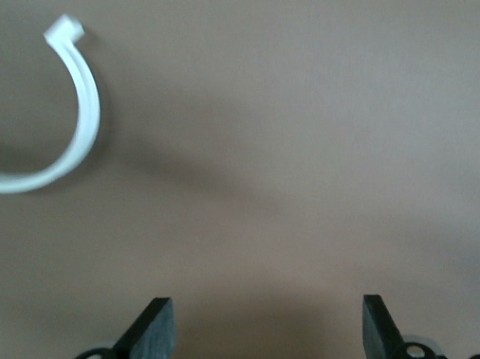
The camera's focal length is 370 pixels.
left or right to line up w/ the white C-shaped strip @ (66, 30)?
The answer is left.
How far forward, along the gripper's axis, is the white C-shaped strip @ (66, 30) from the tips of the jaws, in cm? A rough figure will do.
Around 17 cm to go.
